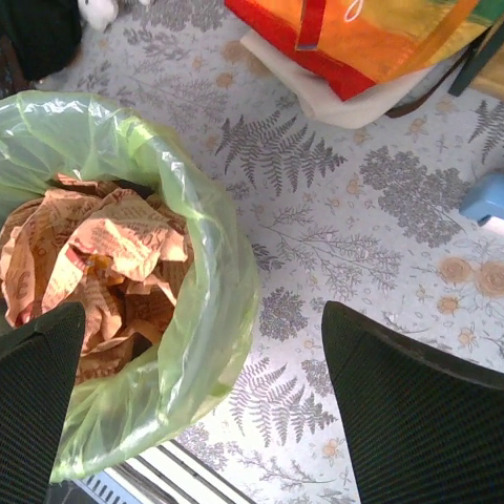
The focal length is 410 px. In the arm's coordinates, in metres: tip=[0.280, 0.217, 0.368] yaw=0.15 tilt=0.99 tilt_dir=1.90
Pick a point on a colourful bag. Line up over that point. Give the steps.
Colourful bag: pixel (358, 37)
Going straight down, the gripper lands at: (281, 299)
Offset right in the image ≈ 0.092 m
Offset up in the image ≈ 0.274 m
Image right, in the arm's axes = (cos(yaw), sin(yaw)) = (cos(0.15), sin(0.15)) = (0.989, 0.149)
Image up, in the arm's axes = (-sin(yaw), cos(yaw)) = (-0.149, 0.989)
Move = offset right × image right + offset up × image up = 0.092 × (0.989, 0.149) + 0.274 × (-0.149, 0.989) = (0.050, 0.285) m
Goal = tip + move = (0.280, 0.217) + (0.050, 0.285) = (0.330, 0.502) m
Distance to move = √(0.050² + 0.285²) = 0.289 m
Already lined up (within 0.02 m)? 0.289 ≥ 0.02, so no
